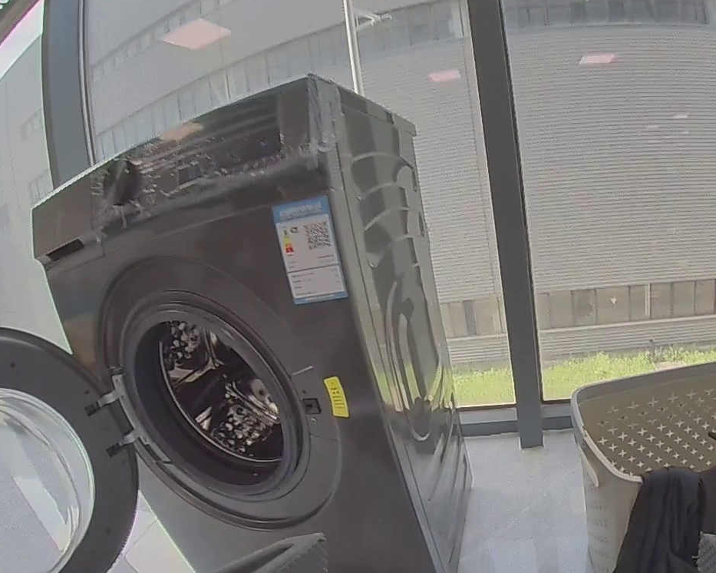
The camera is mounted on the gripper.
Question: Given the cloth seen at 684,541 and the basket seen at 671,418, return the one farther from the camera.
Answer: basket

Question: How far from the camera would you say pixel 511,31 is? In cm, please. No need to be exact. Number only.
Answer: 86

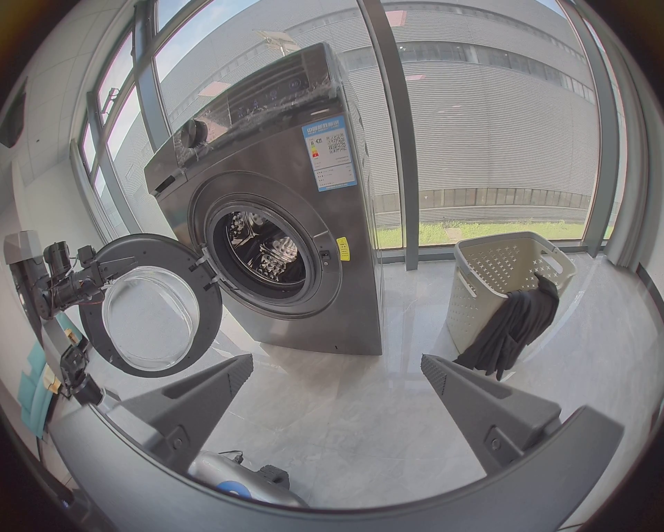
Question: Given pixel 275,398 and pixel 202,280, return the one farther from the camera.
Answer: pixel 275,398

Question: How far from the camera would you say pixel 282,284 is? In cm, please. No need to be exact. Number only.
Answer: 60

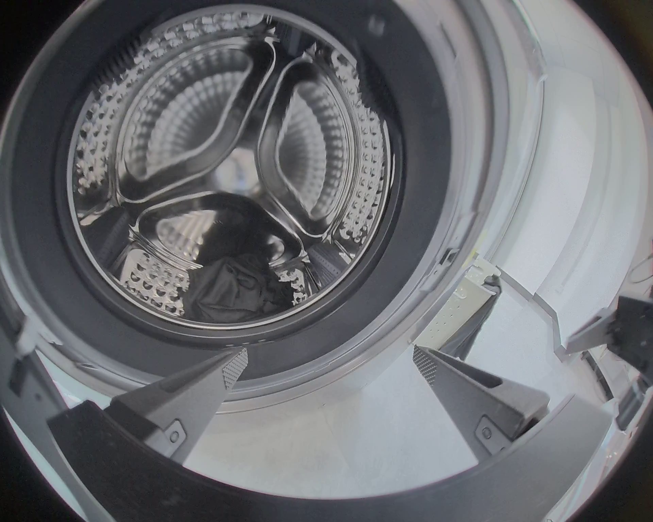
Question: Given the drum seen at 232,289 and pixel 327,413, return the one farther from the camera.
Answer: pixel 327,413

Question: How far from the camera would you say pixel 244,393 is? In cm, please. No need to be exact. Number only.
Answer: 17

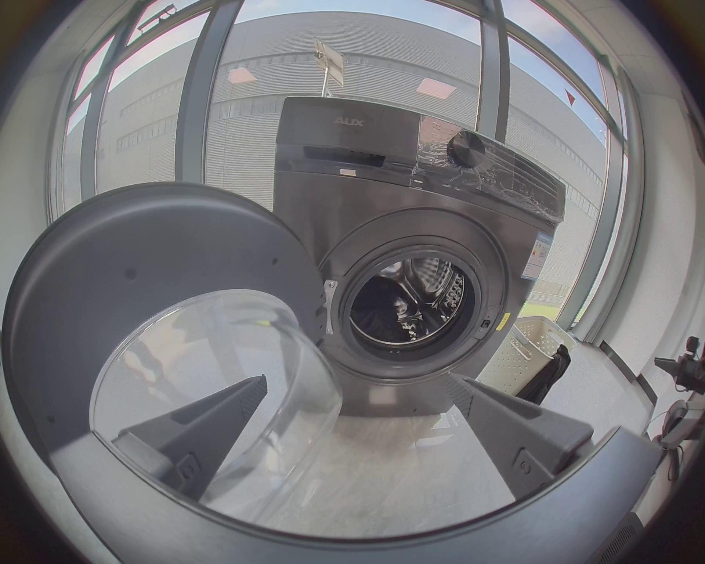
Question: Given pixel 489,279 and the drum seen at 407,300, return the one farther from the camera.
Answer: drum seen at 407,300

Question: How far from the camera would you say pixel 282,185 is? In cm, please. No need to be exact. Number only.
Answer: 27

